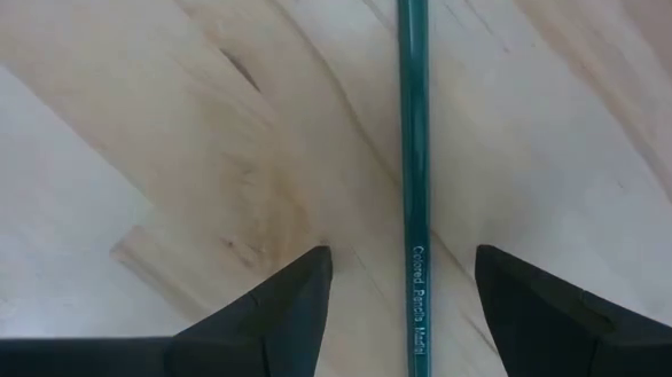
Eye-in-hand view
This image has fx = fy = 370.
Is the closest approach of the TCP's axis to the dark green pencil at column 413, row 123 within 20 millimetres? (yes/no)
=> No
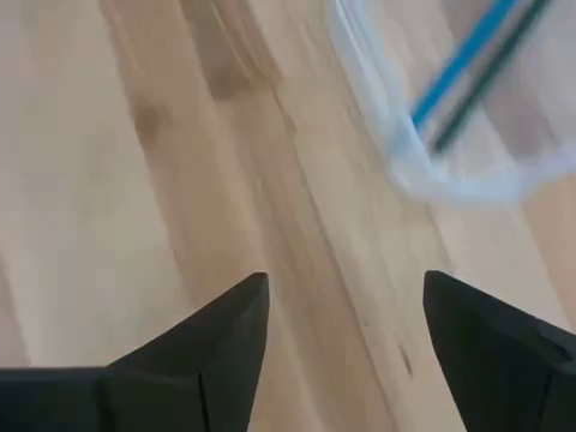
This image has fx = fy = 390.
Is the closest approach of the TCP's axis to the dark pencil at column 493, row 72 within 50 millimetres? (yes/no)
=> No
